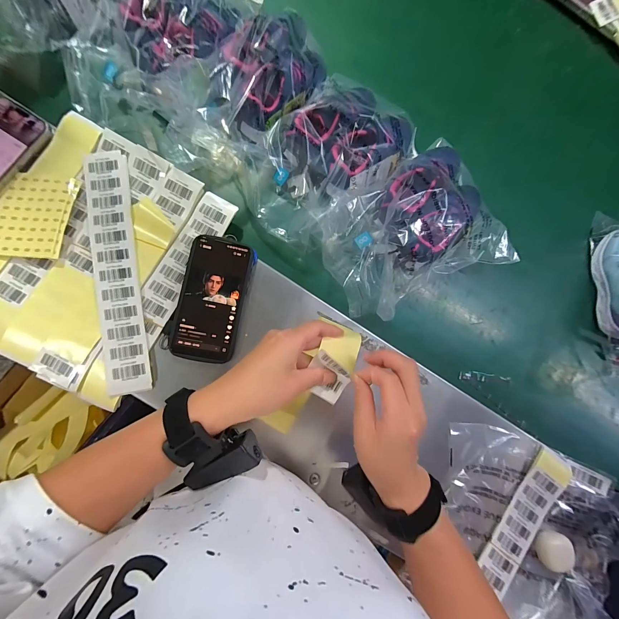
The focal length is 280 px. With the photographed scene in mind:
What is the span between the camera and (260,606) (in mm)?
171

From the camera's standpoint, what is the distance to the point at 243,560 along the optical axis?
192 mm

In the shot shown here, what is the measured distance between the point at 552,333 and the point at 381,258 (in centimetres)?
33.9

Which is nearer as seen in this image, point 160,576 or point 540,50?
point 160,576

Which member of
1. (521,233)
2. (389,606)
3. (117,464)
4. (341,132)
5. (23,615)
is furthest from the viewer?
(521,233)

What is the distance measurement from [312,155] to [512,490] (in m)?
0.560

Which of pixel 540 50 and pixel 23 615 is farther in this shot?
pixel 540 50

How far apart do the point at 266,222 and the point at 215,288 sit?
12.6 centimetres

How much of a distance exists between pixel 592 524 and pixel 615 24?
0.867 metres

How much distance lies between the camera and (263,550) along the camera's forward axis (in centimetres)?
20.8

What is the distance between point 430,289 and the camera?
0.469m

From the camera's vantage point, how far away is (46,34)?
41.5 cm

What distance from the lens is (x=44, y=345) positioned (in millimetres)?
357

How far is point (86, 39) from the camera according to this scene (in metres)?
0.384

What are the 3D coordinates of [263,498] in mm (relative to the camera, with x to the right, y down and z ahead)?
(-43, 177, 267)

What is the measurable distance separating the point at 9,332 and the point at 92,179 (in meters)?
0.222

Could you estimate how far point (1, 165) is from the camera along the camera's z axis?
36.4 centimetres

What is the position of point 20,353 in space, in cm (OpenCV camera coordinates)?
(-35.8, 5.5, 35.3)

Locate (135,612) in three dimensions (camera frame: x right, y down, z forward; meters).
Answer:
(-0.090, 0.156, 0.147)

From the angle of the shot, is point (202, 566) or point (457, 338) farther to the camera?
point (457, 338)

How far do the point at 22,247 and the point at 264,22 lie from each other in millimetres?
434

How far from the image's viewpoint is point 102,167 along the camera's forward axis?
0.388 meters

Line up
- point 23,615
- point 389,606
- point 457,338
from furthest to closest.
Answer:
point 457,338 → point 389,606 → point 23,615
